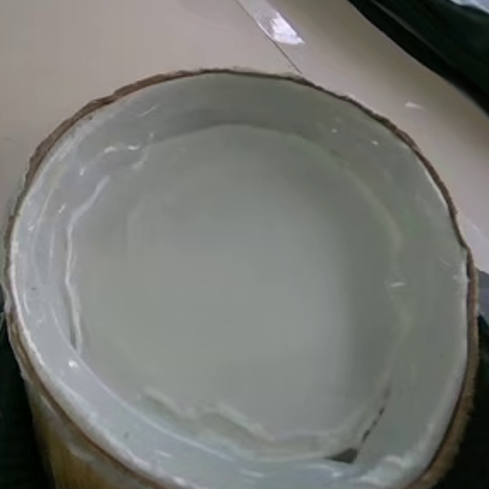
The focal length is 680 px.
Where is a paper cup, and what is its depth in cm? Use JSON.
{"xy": [239, 278], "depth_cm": 7.4}
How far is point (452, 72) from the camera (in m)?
0.404
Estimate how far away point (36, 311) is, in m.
0.067
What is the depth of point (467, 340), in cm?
6.6
